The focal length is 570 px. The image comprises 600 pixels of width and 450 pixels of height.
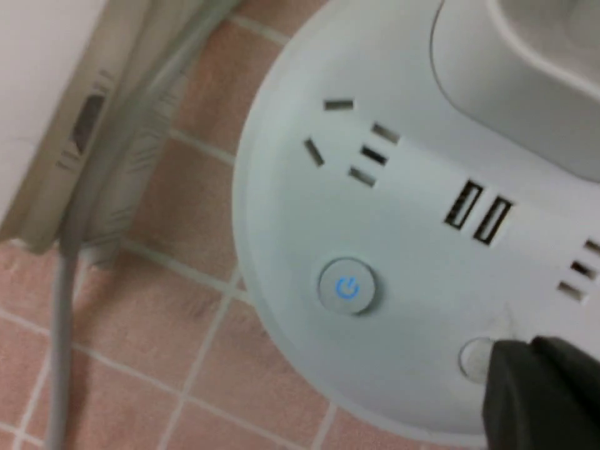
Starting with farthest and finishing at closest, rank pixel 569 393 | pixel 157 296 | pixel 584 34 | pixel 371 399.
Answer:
pixel 157 296 → pixel 371 399 → pixel 584 34 → pixel 569 393

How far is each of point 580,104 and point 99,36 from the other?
0.12 m

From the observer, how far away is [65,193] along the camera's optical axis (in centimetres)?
16.9

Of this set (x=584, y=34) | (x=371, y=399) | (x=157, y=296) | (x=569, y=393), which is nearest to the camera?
(x=569, y=393)

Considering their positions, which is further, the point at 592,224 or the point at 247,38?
the point at 247,38

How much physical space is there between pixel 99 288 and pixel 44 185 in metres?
0.04

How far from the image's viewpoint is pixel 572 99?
0.09 meters

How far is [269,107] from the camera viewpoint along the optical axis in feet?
0.49

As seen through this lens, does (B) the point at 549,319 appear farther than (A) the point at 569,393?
Yes

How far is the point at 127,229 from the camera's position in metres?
0.19

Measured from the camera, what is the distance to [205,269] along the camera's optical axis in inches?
7.34

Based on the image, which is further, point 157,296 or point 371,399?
point 157,296

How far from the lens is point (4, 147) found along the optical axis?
150 millimetres

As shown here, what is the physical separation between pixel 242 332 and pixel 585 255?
0.349ft

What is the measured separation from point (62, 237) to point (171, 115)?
0.164ft

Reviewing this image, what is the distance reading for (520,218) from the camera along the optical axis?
14.6 centimetres

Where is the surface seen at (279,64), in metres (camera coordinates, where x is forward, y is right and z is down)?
(0.150, -0.005, -0.042)

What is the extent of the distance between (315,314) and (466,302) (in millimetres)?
41

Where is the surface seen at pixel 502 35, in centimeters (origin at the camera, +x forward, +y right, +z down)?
(8.8, 3.2, -2.9)

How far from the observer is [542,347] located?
0.335ft

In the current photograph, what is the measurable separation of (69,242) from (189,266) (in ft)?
0.12

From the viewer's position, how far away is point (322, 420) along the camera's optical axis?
188mm

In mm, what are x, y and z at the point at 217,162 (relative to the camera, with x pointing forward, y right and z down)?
(182, -26, -20)
